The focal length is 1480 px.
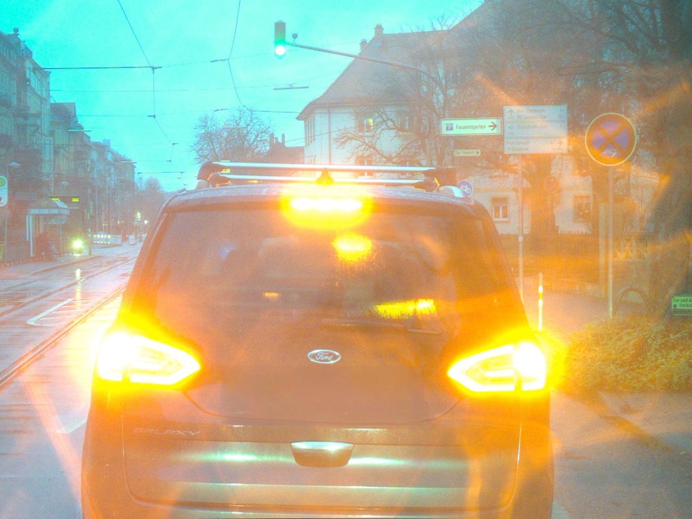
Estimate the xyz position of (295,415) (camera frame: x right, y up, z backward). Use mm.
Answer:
(-174, -538, -5136)

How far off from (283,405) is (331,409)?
168mm

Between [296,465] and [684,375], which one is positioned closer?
[296,465]

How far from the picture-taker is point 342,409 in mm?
5181

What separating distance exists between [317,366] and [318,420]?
19cm

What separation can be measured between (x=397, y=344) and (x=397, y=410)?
0.23 metres

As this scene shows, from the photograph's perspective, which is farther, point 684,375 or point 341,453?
point 684,375

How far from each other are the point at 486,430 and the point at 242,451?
85 cm

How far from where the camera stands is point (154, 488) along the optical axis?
203 inches

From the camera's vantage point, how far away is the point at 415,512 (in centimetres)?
512

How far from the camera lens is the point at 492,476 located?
5160mm

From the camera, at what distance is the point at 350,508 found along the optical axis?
5125mm

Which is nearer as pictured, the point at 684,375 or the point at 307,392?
the point at 307,392

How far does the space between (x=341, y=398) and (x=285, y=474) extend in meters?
0.33

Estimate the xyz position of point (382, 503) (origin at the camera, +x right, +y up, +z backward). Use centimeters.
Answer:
(13, -84, -513)

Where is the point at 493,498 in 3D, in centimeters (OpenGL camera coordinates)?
(51, -82, -512)

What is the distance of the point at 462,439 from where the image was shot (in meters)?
5.17

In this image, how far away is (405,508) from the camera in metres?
5.12

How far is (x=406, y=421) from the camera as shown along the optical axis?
199 inches

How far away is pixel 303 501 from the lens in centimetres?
509

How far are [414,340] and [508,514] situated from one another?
0.69 meters
